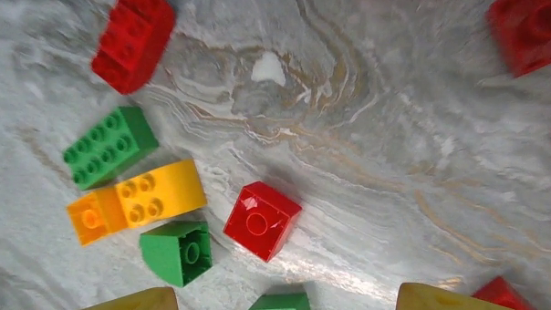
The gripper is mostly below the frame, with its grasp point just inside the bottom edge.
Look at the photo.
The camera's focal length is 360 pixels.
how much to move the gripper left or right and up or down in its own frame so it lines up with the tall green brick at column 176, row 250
0.063 m to the left / 0.059 m down
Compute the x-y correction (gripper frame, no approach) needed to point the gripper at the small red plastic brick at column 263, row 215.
0.012 m to the left / 0.033 m down
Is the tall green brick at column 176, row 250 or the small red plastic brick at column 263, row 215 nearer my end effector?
the small red plastic brick
